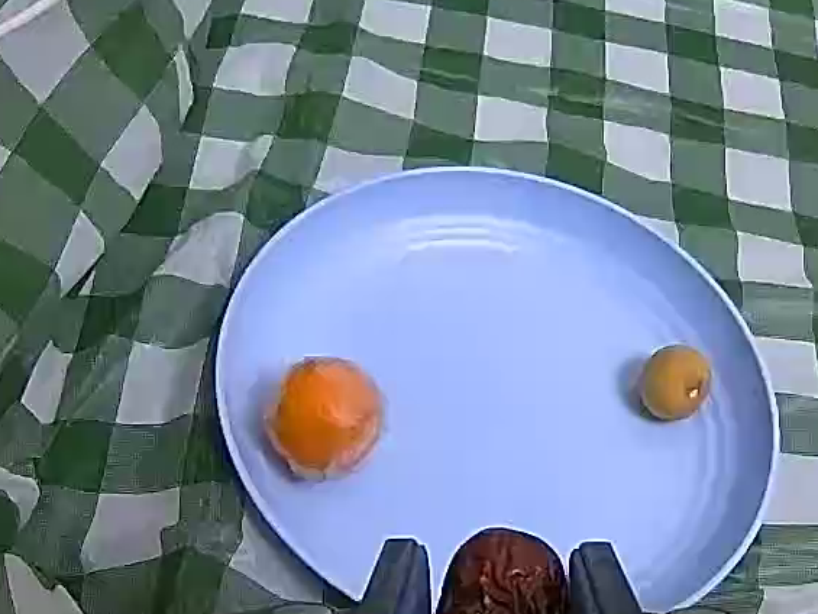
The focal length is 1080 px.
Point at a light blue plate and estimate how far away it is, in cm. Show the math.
Location: (507, 309)
Edges: (214, 370), (772, 400)
Apparent span = sqrt((772 - 214)**2 + (400 - 370)**2) = 559 px
Real span ~ 20.1 cm
Distance from the camera = focal length * real span / apparent span = 1080 * 20.1 / 559 = 38.8 cm
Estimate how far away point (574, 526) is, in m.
0.363
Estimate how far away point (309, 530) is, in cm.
33.4
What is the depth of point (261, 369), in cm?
36.1
